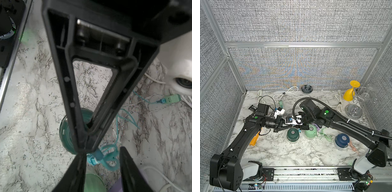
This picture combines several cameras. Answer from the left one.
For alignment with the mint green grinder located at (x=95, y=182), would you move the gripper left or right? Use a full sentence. Relative to my fingers, the mint green grinder located at (x=95, y=182) is on my left.
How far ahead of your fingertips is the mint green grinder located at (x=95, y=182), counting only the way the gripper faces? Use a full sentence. In the gripper's forward direction, the gap from the tips to the mint green grinder located at (x=95, y=182) measures 5.2cm.
